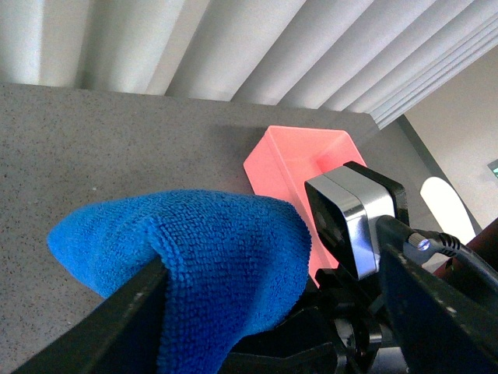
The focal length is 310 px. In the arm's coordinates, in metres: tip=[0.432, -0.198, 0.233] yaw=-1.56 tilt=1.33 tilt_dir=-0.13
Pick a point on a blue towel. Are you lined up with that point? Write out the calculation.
Blue towel: at (234, 251)
Going straight down, the gripper lands at: (256, 274)
Gap right in the image ≈ -0.011 m
Gap up in the image ≈ 0.003 m
Image right, in the arm's axes = (cos(yaw), sin(yaw)) = (cos(-1.56), sin(-1.56)) = (0.011, -1.000)
Image up, in the arm's axes = (-sin(yaw), cos(yaw)) = (1.000, 0.011)
Move = gap right × image right + gap up × image up = -0.011 × (0.011, -1.000) + 0.003 × (1.000, 0.011) = (0.003, 0.011) m
Goal = tip + move = (0.432, -0.198) + (0.003, 0.011) = (0.435, -0.187) m
Length of the move = √(0.003² + 0.011²) = 0.011 m
Lined up (within 0.02 m)? 0.011 < 0.02, so yes
